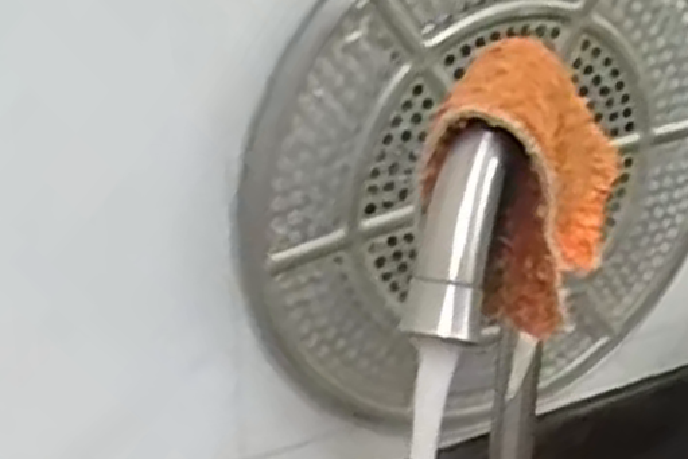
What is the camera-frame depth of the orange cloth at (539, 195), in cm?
41.7
